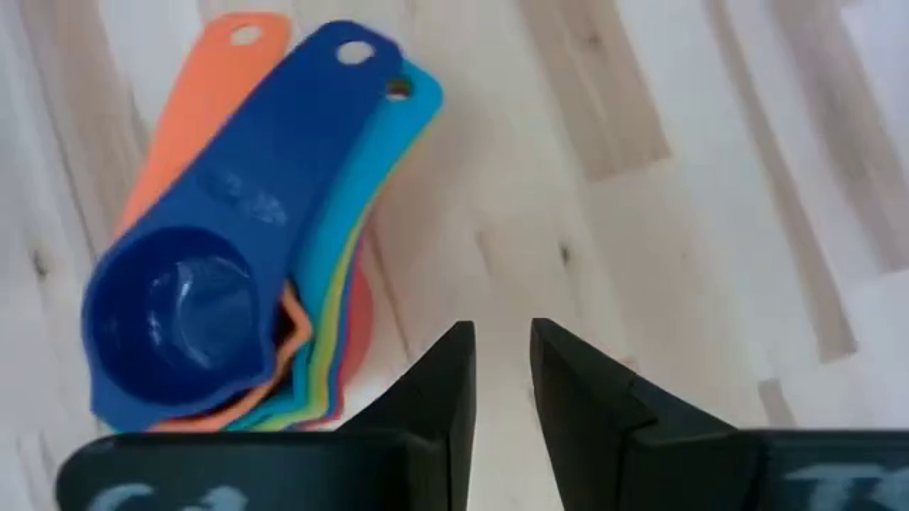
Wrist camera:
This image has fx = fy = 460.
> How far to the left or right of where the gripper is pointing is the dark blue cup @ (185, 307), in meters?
left: 0.093m
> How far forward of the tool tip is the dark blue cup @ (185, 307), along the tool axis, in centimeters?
2.9cm
